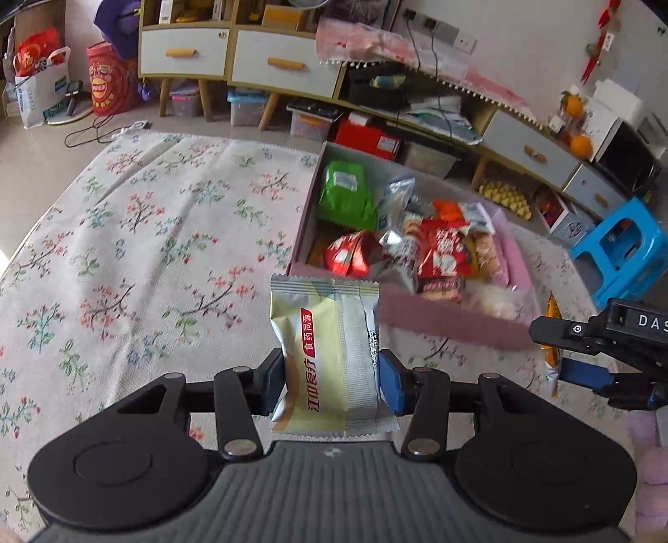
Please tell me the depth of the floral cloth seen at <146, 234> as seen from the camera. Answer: Approximately 25.1 cm
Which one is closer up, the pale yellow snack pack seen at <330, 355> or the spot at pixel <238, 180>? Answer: The pale yellow snack pack seen at <330, 355>
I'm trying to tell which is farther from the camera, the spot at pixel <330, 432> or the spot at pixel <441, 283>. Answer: The spot at pixel <441, 283>
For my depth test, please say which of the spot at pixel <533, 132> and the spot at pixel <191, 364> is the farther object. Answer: The spot at pixel <533, 132>
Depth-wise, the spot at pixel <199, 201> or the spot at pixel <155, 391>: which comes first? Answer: The spot at pixel <155, 391>
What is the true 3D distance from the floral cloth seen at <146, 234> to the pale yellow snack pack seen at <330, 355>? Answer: Approximately 22.1 cm
